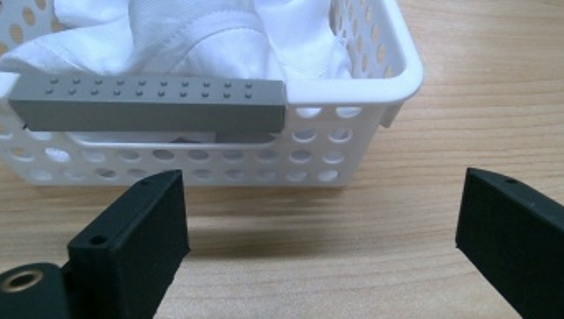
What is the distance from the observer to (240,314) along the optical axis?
13.9 centimetres

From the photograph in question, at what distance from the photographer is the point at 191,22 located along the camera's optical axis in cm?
11.5

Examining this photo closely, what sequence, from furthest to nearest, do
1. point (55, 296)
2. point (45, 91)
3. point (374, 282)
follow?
1. point (374, 282)
2. point (45, 91)
3. point (55, 296)

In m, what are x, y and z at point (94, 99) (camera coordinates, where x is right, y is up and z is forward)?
(-0.053, 0.017, 0.101)

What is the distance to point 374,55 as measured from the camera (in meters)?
0.15

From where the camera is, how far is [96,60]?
0.12 metres

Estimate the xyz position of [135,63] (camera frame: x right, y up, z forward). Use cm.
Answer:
(-5.0, 3.3, 12.1)

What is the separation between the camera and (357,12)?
6.99 inches

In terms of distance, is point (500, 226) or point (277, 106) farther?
point (277, 106)

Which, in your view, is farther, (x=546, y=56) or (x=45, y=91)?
(x=546, y=56)

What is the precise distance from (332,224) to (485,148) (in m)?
0.10

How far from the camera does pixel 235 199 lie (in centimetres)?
17.0

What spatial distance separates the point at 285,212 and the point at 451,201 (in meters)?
0.08

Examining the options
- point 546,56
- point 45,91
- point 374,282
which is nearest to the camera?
point 45,91

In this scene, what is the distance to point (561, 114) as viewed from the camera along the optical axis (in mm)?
221

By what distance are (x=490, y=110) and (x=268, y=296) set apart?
0.18 meters

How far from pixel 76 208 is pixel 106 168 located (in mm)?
28

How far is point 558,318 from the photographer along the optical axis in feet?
0.22

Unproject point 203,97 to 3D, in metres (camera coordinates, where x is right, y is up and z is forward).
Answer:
(-0.023, 0.018, 0.104)

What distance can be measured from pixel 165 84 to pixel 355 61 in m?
0.11

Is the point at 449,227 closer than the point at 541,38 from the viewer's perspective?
Yes

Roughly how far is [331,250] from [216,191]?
0.06m

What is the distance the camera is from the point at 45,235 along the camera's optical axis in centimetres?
15.3
